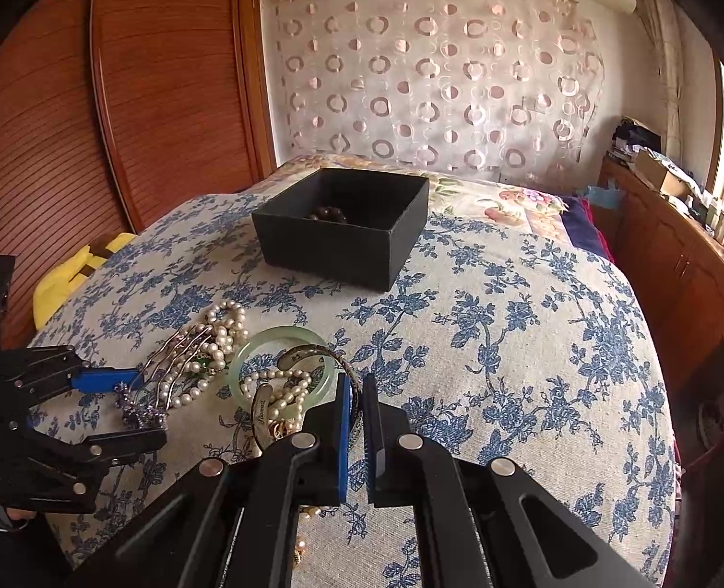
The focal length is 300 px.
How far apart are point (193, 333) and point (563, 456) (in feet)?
0.907

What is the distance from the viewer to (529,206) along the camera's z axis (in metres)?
1.049

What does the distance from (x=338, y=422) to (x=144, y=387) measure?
0.598 feet

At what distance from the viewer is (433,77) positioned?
151.6cm

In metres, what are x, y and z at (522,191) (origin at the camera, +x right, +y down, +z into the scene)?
(0.730, -0.474, 1.147)

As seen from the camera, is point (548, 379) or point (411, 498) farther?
point (548, 379)

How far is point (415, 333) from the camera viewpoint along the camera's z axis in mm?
206

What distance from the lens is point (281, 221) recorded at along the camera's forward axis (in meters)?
0.232

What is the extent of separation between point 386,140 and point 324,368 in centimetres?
209.4

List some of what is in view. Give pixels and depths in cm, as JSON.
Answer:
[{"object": "bed", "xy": [526, 370], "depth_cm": 17.5}, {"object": "black box", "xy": [343, 226], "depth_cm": 21.0}]

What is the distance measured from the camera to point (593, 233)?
885mm

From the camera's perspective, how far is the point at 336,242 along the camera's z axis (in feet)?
0.730

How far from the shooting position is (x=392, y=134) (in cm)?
187.6

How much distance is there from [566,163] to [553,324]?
2.023 m

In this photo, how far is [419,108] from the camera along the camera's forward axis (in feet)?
5.556

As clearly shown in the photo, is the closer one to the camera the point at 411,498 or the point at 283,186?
the point at 411,498

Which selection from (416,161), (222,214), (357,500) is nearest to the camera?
(357,500)

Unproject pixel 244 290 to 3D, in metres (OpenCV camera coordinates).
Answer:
(-0.105, -0.004, 0.251)
